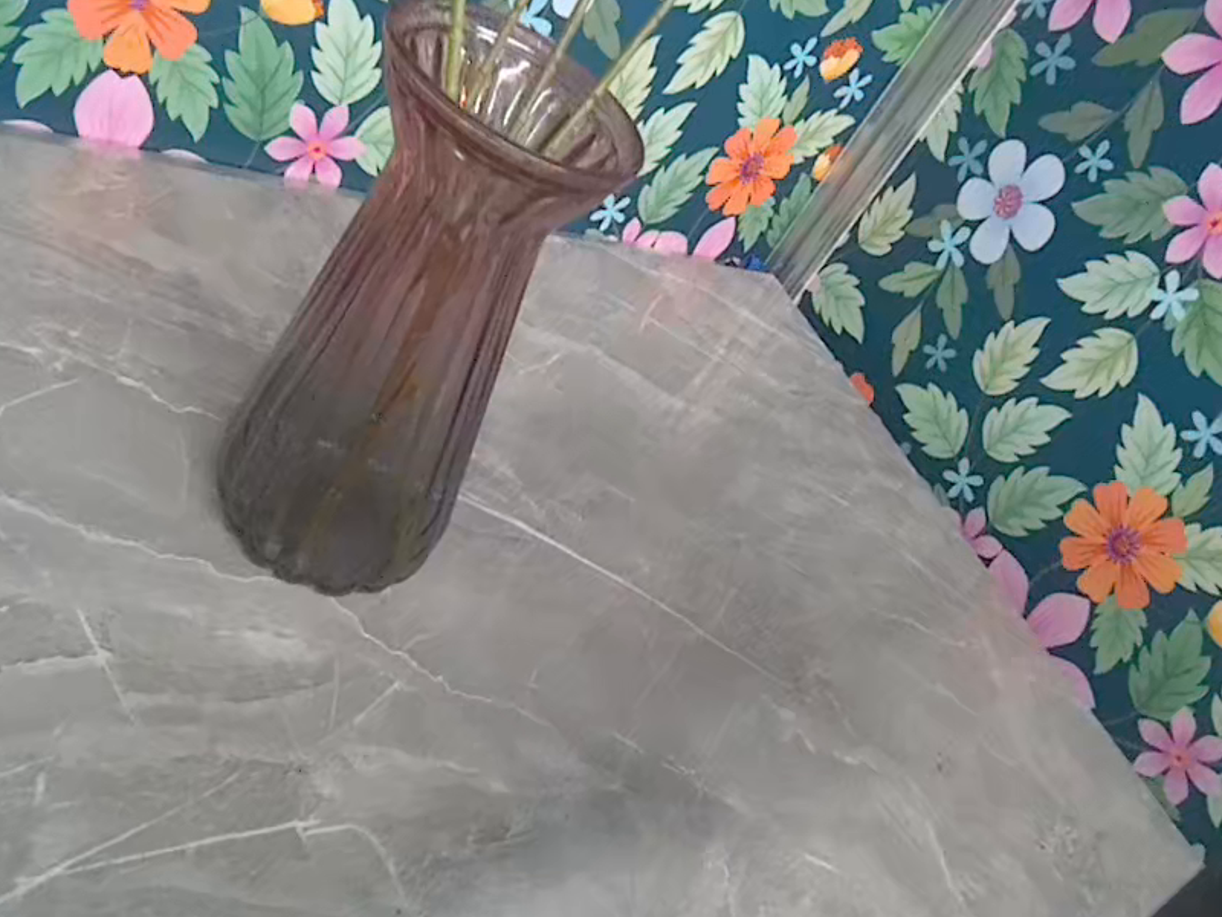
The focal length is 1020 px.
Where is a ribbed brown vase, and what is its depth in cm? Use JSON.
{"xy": [349, 443], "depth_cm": 41.0}
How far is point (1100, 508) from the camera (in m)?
0.801
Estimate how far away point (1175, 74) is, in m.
0.746
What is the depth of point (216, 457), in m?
0.475
